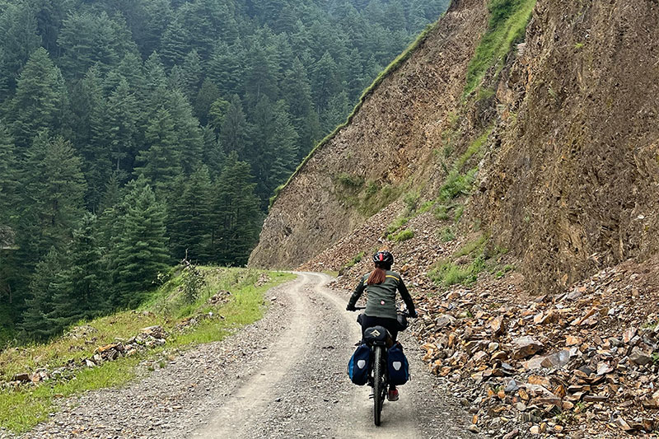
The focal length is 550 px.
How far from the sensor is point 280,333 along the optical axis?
13.3 m

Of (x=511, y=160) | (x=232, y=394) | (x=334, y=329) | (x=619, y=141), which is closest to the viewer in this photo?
(x=232, y=394)

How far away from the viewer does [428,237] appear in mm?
21781

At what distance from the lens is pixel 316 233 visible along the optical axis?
4188 cm

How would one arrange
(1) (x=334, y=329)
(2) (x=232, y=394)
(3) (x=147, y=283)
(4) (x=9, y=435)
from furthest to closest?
(3) (x=147, y=283) → (1) (x=334, y=329) → (2) (x=232, y=394) → (4) (x=9, y=435)

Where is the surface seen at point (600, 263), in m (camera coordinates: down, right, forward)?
(0.77, 4.79, 9.71)

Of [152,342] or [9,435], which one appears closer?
[9,435]

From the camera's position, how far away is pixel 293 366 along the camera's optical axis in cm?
984

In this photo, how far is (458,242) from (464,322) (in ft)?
28.5

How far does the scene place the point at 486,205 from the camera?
58.3 feet

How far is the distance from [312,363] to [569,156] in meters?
6.99

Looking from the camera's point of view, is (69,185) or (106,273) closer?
(106,273)

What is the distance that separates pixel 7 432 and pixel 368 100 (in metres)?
39.6

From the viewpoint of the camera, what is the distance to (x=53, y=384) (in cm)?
896

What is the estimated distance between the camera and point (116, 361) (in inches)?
408

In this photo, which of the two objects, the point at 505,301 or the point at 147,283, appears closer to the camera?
the point at 505,301

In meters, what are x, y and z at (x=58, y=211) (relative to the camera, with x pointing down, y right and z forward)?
(-0.97, -31.99, 65.12)

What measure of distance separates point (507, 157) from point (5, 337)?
47697mm

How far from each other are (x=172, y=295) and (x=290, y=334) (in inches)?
749

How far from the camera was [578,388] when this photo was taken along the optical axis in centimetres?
614

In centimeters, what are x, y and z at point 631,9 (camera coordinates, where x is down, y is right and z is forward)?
(-417, 599, 1094)

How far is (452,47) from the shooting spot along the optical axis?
38438 mm

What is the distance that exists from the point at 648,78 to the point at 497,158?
8.79 meters
